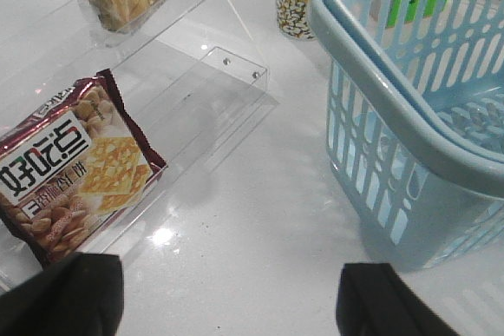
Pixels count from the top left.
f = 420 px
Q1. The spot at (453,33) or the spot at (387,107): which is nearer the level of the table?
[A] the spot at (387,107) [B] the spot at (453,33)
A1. B

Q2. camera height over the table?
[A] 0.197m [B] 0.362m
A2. B

